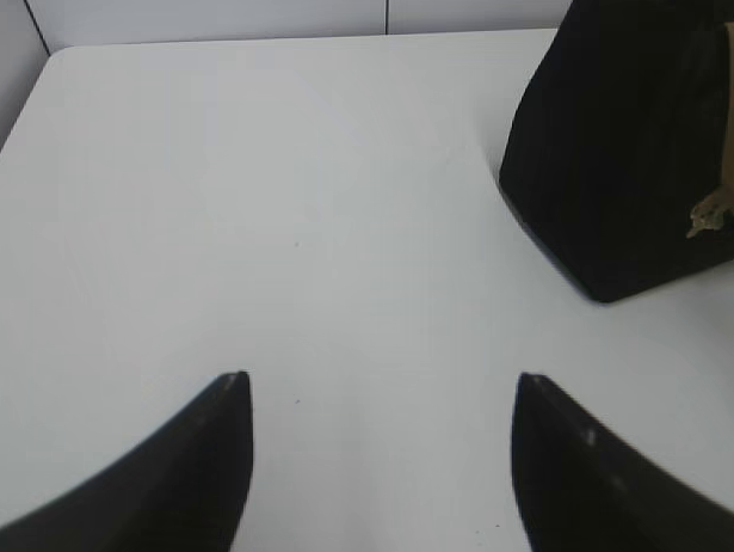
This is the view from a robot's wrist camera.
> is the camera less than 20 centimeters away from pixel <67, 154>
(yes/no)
no
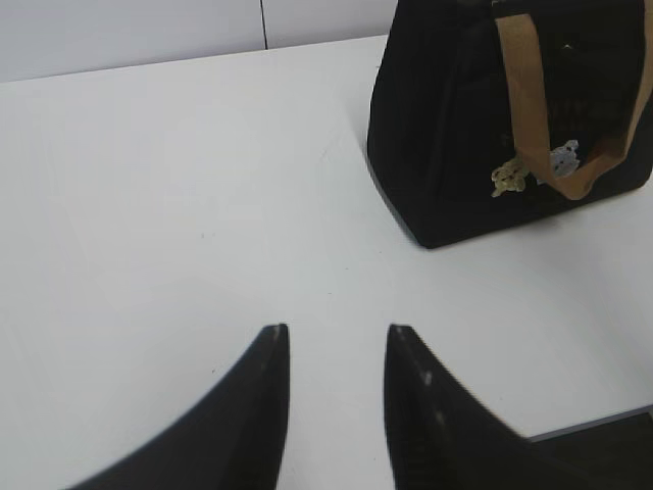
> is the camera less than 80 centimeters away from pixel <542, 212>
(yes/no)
yes
